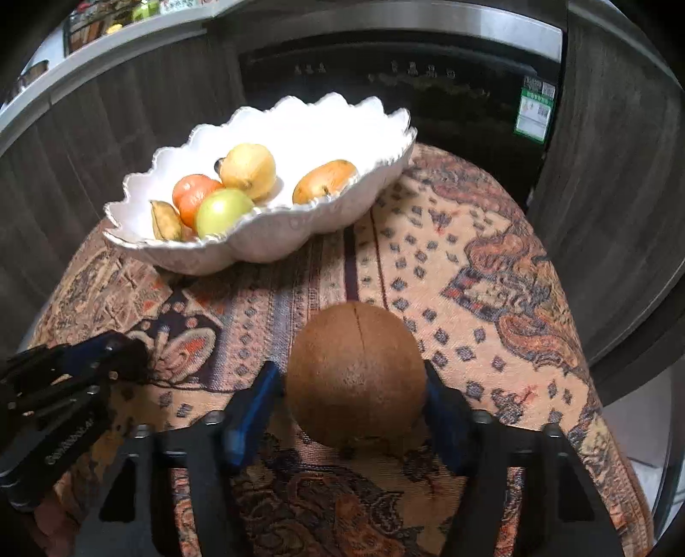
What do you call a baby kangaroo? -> A joey
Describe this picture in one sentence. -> A gripper reaches around a round brown object on a table with a patterned cloth, with a white scalloped bowl of fruit behind it.
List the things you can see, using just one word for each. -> Gripper, bowl, fruit, tablecloth, label, cabinets
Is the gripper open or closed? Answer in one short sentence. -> The gripper is open, with its jaws on either side of the round brown object.
Distance from camera: which is greater, the point at (249,268) or the brown round fruit at (356,376)? -> The point at (249,268)
